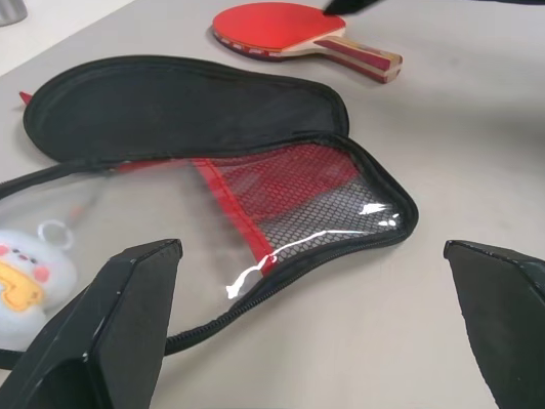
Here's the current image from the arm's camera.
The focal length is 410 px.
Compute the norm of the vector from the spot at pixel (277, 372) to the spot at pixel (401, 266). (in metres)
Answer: ~0.098m
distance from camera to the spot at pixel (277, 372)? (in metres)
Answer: ~0.191m
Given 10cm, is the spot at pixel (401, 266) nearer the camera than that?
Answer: nope
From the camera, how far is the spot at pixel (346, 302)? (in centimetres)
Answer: ~21.9cm
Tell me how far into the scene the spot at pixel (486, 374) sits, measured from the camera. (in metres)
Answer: ~0.084m
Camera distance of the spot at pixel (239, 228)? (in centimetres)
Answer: ~25.5cm
